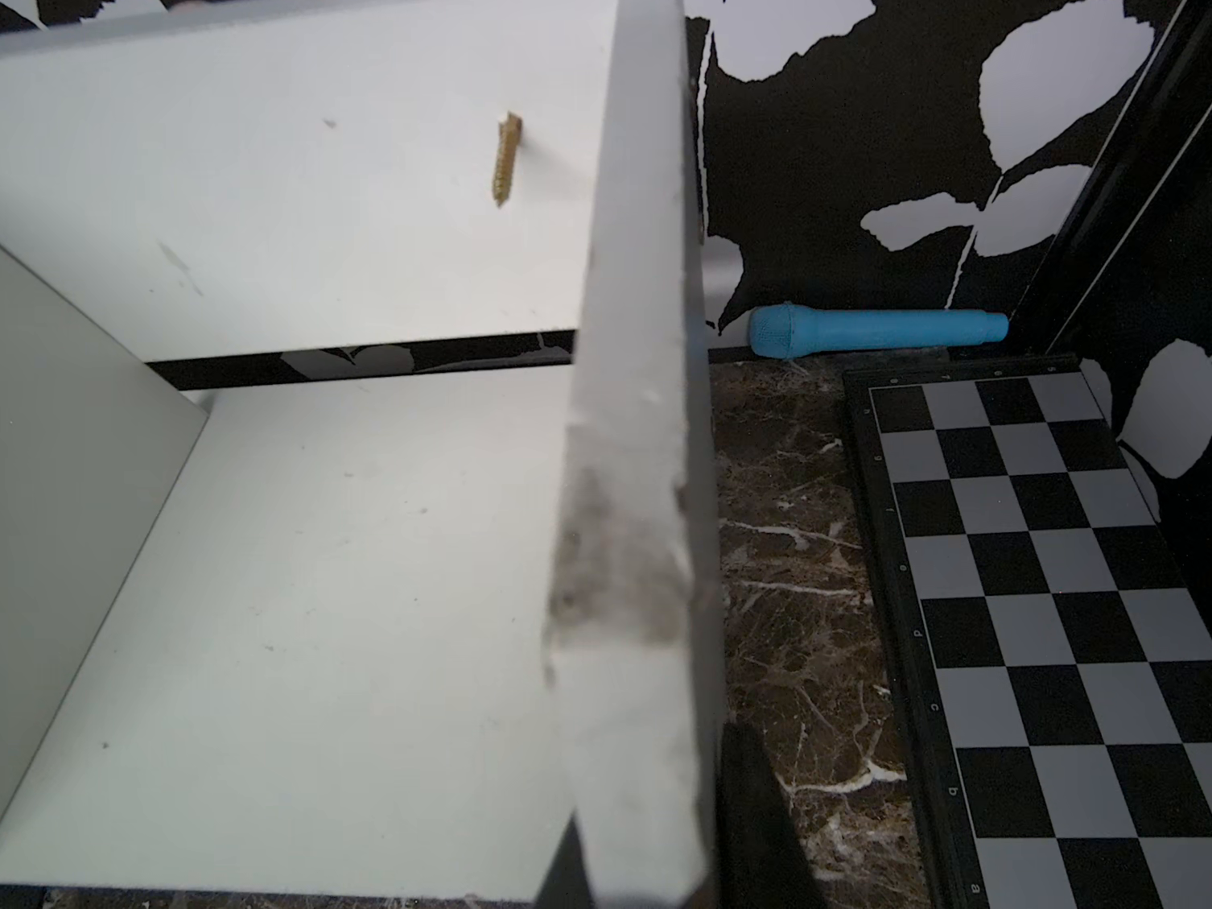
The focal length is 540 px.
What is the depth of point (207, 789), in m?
0.145
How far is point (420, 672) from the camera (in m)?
0.154
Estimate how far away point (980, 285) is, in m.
0.469
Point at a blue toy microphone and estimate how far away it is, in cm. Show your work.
Location: (787, 330)
Opposite edges: (748, 332), (1005, 315)
Apparent size = √((1005 - 748)² + (332 - 315)²) = 258 px
Real size ≈ 23.2 cm
Depth = focal length × real size / apparent size = 540 × 23.2 / 258 = 48.6 cm
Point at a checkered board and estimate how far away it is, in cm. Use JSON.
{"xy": [1098, 790], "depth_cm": 28.8}
